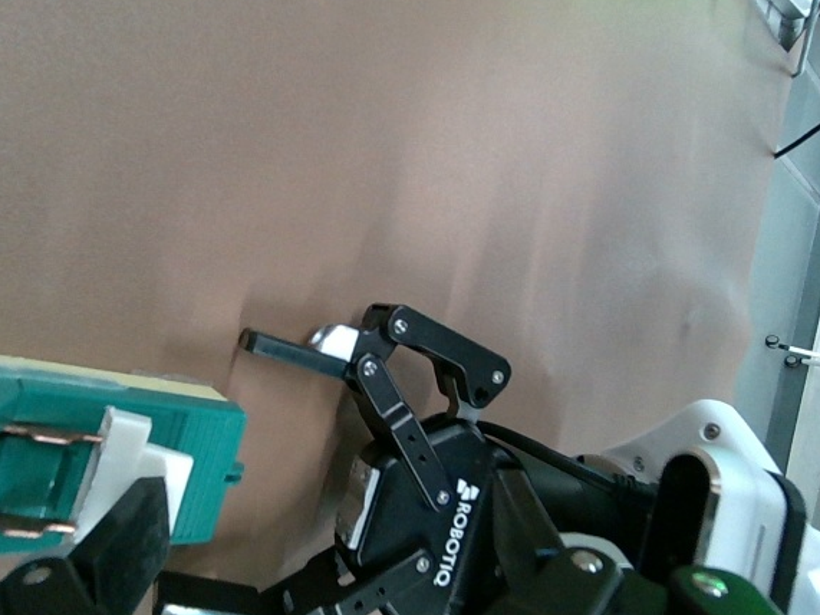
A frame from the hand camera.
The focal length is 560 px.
fingertips to the load switch at (50, 457) under 0.1 m? Write 1 for yes and 0 for no.

1

